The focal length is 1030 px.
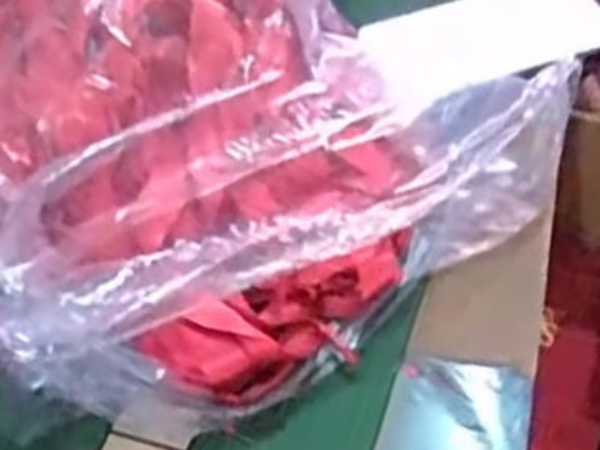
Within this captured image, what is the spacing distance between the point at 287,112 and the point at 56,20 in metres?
0.120

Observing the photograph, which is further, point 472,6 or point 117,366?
point 472,6

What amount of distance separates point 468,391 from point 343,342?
6.7 cm

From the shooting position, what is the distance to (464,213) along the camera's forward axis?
55.7 cm

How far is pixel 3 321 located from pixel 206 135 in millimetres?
133

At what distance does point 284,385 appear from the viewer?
0.498 metres

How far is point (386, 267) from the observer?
53.0 centimetres

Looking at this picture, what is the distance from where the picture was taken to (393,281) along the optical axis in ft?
1.749

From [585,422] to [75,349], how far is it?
0.487 m

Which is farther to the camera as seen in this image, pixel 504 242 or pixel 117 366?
pixel 504 242

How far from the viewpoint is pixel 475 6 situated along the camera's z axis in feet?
2.147

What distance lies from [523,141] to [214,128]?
0.169 m

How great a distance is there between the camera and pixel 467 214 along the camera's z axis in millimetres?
557

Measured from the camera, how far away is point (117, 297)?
425 millimetres

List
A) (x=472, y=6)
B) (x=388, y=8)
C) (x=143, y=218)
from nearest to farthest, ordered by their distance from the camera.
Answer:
(x=143, y=218) → (x=472, y=6) → (x=388, y=8)

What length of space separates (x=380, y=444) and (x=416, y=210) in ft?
0.410

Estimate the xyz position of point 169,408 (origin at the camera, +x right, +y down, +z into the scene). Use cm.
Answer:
(-6.1, 8.6, 47.3)

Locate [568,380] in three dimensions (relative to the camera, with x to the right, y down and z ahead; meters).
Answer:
(0.207, 0.121, 0.795)

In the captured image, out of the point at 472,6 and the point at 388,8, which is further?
the point at 388,8

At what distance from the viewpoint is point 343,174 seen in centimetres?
51.7

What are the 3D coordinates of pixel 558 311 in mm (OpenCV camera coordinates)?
(202, 68, 807)

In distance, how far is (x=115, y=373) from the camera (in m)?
0.471

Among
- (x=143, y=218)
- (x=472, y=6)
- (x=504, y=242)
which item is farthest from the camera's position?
(x=472, y=6)
